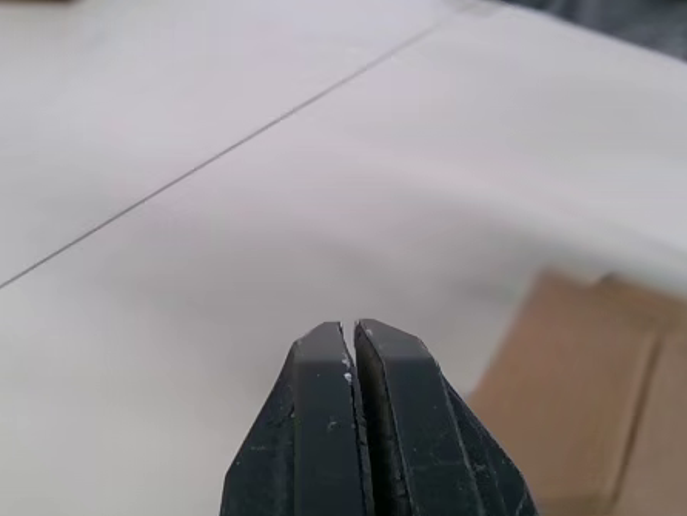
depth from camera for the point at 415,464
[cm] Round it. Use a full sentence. The point at 415,464 sits 6 cm from the camera.
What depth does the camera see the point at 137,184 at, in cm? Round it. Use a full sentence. From where the picture was taken, the point at 137,184 is about 31 cm away.
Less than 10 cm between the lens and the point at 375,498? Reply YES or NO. YES
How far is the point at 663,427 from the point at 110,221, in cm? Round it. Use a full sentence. In the real scene, the point at 663,427 and the point at 110,221 are separated by 25 cm, point to point.
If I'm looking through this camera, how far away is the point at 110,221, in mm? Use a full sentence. Seen from the camera, the point at 110,221 lies at a depth of 288 mm.
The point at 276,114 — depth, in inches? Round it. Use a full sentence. The distance between the lens and the point at 276,114 is 15 in.
